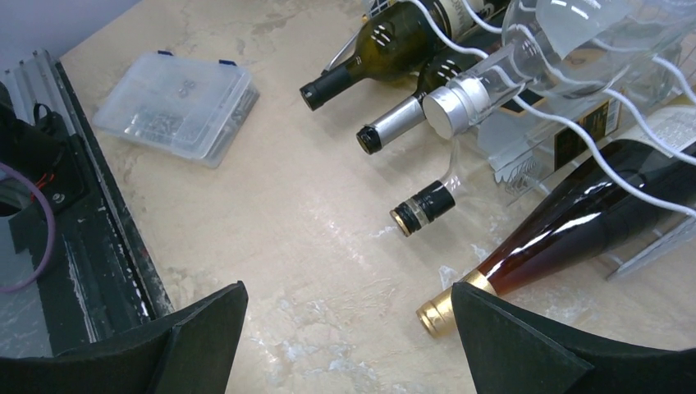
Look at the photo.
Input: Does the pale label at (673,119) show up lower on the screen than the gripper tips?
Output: No.
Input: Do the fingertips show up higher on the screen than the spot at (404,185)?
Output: No.
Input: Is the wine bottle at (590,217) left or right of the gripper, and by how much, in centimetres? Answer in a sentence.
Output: For the fingers to line up with the wine bottle at (590,217), the hand should shift 18.4cm right.
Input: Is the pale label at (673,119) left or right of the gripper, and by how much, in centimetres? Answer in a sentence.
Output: For the fingers to line up with the pale label at (673,119), the hand should shift 25.0cm right.
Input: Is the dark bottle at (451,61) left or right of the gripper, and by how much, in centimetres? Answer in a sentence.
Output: For the fingers to line up with the dark bottle at (451,61), the hand should shift 10.4cm right.
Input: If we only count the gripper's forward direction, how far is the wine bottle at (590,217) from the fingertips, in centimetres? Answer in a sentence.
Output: The wine bottle at (590,217) lies ahead of the gripper tips, along the gripper axis, by 10.6cm.
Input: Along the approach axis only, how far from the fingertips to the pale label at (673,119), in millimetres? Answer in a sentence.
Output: The gripper's remaining advance to be level with the pale label at (673,119) is 156mm.
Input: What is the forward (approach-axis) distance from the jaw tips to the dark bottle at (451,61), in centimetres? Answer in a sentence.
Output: Along the tool axis, the dark bottle at (451,61) sits beyond the tool tip by 27.5cm.
